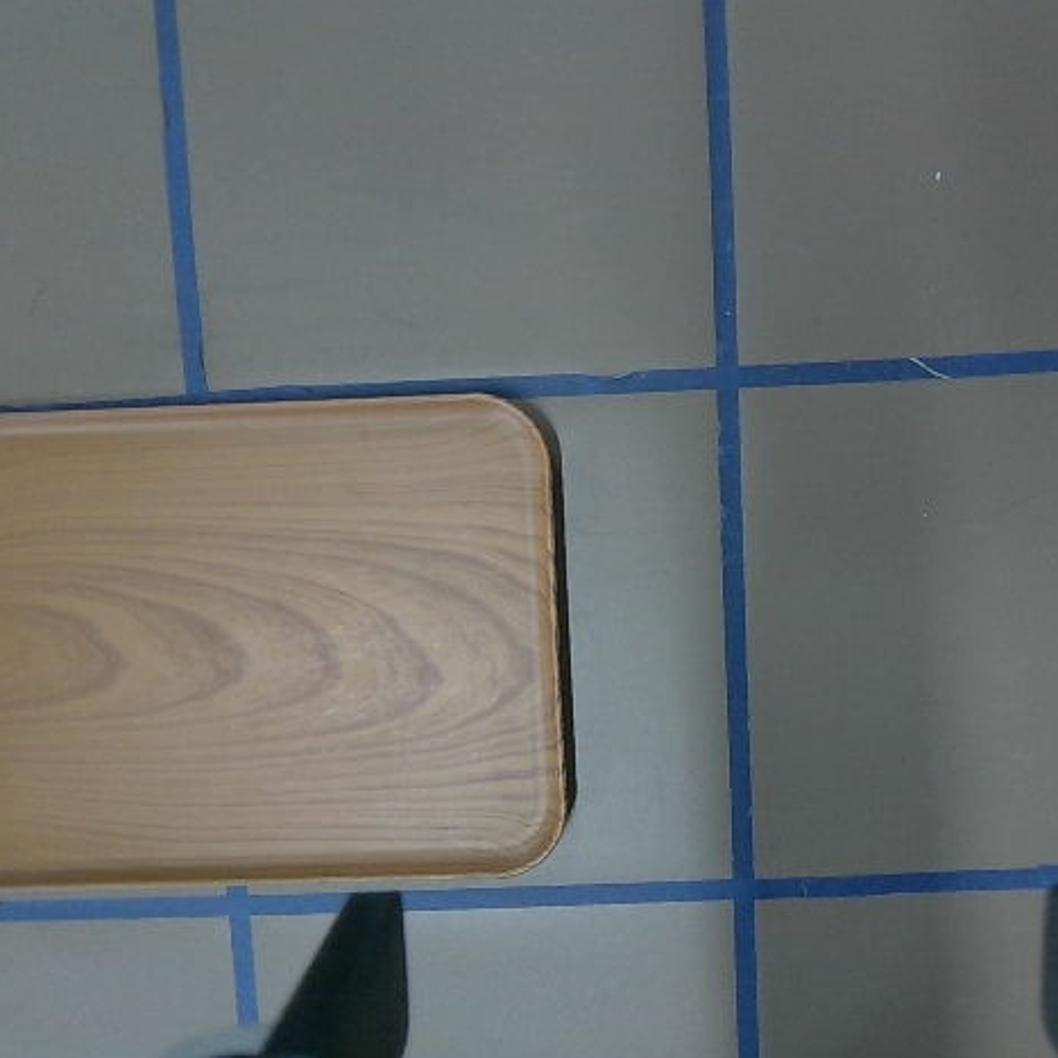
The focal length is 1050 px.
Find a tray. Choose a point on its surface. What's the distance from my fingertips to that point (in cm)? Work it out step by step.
Where the fingertips would meet: at (717, 915), depth ≈ 16.0 cm
Tray: at (225, 642), depth ≈ 49.3 cm
Forward = object depth - fingertip depth = 49.3 - 16.0 = 33.3 cm
Right of the fingertips ≈ -20.5 cm
Down from the fingertips ≈ -0.9 cm
Straight-line distance = √(forward² + right² + down²) = √(33.3² + (-20.5)² + (-0.9)²) = 39.1 cm
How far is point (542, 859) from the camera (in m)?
0.489
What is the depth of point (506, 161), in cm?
47.1
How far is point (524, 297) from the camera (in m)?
0.476
